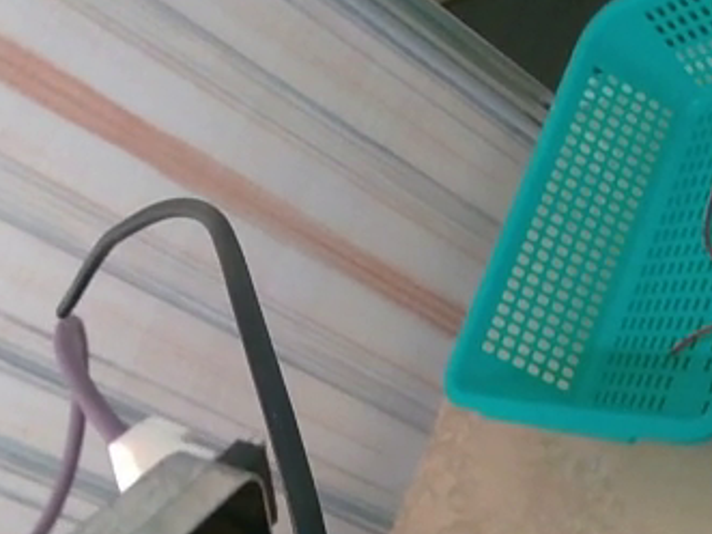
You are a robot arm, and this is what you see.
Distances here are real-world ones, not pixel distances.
Operator: Can you measure the spot at pixel x=82, y=18 to the spot at pixel x=622, y=352?
Robot: ~20.9 in.
Operator: Can you measure the spot at pixel x=20, y=89 to the spot at pixel x=119, y=85?
Robot: ~3.3 in.
Operator: Can you measure the spot at pixel x=54, y=461 to the spot at pixel x=218, y=388?
Robot: ~6.3 in.
Operator: I'd like the distance from the camera to the spot at pixel x=82, y=18.
Robot: ~29.5 in.
